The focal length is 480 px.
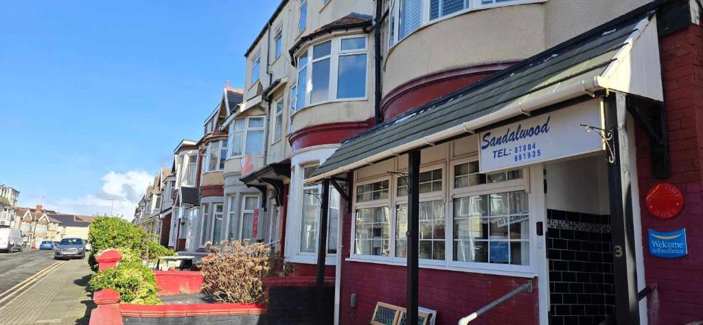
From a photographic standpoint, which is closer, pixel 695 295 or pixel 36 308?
pixel 695 295

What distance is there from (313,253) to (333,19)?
22.2 feet

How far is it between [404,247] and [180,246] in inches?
1019

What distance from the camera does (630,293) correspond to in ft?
10.6

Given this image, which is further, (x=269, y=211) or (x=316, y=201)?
(x=269, y=211)

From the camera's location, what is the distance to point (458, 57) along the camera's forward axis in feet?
23.2

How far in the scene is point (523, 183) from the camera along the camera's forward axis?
17.4ft

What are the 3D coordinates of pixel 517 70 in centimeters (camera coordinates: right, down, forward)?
(201, -112, 578)

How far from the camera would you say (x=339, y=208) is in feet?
30.5

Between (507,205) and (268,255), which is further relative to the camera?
(268,255)

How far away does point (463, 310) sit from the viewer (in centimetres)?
587

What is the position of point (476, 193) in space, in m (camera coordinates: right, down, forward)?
(1.59, 0.40, 6.09)

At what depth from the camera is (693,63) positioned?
13.1 feet

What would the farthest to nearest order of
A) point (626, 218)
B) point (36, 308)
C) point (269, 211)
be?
point (269, 211) > point (36, 308) > point (626, 218)

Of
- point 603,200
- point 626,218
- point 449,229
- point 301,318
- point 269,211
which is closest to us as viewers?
point 626,218

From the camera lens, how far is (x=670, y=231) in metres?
3.93

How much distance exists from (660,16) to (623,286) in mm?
2538

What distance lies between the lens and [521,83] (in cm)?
483

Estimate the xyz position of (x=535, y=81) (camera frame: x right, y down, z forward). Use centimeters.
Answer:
(175, -77, 453)

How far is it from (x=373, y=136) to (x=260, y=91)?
14.0 meters

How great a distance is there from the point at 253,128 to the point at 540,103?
16.8 metres

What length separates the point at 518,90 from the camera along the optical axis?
466 centimetres

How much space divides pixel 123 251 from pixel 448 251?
925 cm
